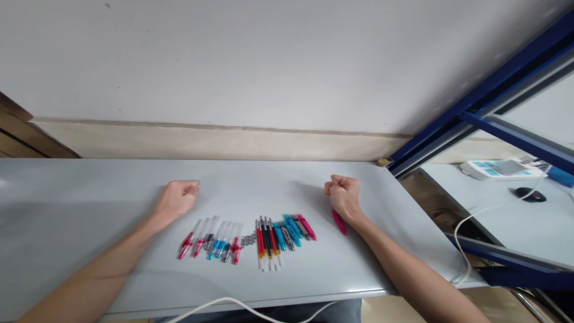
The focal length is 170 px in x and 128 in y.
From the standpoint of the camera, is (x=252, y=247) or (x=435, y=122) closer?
(x=252, y=247)

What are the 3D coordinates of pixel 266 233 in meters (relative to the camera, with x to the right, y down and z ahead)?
(-0.041, 0.188, 0.314)

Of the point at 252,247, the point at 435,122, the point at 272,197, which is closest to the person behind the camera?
the point at 252,247

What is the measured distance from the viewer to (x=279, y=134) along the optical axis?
1.392 feet

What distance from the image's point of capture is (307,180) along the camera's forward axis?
0.458 meters

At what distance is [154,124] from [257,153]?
10.44 inches

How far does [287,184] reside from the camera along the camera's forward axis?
0.431 meters

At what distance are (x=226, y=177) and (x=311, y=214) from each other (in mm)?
245

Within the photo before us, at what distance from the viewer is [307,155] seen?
1.648 feet

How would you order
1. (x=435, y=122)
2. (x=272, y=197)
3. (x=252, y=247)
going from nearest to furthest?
1. (x=252, y=247)
2. (x=272, y=197)
3. (x=435, y=122)

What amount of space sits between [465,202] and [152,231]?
745 millimetres

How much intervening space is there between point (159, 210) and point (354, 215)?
361 millimetres

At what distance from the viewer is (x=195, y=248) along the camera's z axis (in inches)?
10.61

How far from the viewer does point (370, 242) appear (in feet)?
1.013

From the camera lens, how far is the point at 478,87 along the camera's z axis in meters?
0.371

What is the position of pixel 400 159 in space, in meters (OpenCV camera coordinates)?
(0.340, -0.005, 0.535)

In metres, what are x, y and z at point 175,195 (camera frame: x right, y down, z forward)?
(-0.206, 0.084, 0.283)

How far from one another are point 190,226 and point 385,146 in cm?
56.2

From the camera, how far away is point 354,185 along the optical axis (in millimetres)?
343

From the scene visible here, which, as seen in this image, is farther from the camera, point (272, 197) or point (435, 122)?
point (435, 122)

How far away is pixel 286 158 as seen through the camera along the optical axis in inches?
20.01

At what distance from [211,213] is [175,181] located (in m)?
0.116
